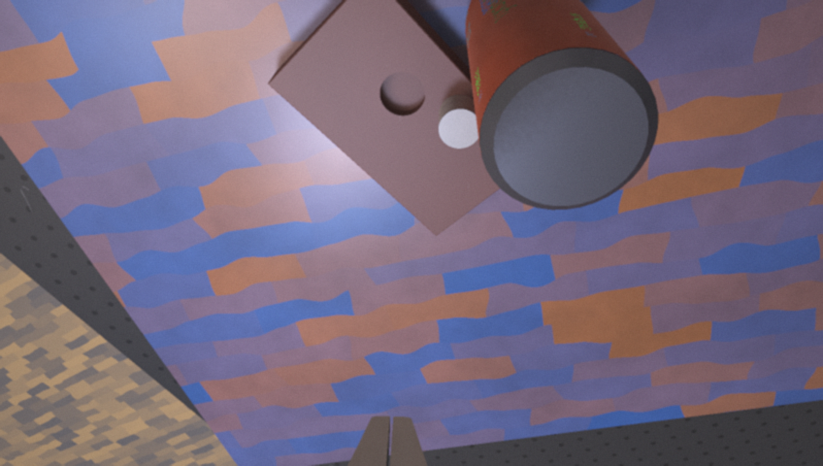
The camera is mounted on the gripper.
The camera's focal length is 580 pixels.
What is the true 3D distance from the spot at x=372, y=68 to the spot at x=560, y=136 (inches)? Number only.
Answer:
5.3
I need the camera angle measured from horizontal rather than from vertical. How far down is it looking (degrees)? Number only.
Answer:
55
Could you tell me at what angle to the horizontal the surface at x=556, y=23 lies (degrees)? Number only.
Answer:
90
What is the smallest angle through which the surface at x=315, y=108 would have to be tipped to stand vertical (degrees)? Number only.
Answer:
90
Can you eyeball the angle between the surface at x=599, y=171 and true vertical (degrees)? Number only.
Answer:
90
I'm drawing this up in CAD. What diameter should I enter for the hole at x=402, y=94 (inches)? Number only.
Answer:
0.9
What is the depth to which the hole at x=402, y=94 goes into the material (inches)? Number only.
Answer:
0.3
